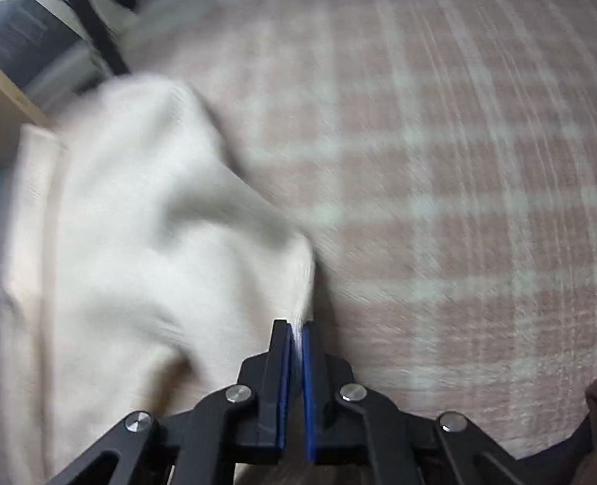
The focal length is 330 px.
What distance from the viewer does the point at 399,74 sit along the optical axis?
0.555 feet

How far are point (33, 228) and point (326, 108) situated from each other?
0.966 ft

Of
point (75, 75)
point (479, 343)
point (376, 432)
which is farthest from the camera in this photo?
point (75, 75)

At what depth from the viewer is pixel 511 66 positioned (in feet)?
0.480

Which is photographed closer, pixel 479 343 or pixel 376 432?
pixel 376 432

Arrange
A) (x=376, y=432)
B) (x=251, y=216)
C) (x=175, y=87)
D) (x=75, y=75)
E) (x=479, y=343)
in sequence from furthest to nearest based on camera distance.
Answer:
1. (x=75, y=75)
2. (x=175, y=87)
3. (x=251, y=216)
4. (x=479, y=343)
5. (x=376, y=432)

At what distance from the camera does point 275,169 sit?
0.591ft

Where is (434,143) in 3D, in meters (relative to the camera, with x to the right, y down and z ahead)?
(0.070, -0.051, 0.152)

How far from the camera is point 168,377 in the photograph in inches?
6.40

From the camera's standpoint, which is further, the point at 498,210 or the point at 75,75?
the point at 75,75

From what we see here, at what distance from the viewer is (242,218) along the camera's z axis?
0.167 meters

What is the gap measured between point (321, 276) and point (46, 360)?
26.3cm

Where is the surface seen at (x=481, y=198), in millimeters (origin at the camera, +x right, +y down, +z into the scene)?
(87, -21, 137)

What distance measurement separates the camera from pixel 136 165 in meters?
0.212

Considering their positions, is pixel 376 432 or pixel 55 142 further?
pixel 55 142

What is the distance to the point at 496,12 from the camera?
15.7 cm

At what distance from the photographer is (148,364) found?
16.9 cm

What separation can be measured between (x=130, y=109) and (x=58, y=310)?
0.607ft

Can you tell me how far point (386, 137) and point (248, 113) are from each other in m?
0.092

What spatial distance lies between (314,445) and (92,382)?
0.688ft

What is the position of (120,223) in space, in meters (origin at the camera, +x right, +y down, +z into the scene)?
(-0.126, -0.014, 0.206)

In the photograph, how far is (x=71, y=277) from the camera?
8.65 inches

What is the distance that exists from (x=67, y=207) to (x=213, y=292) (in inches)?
7.93
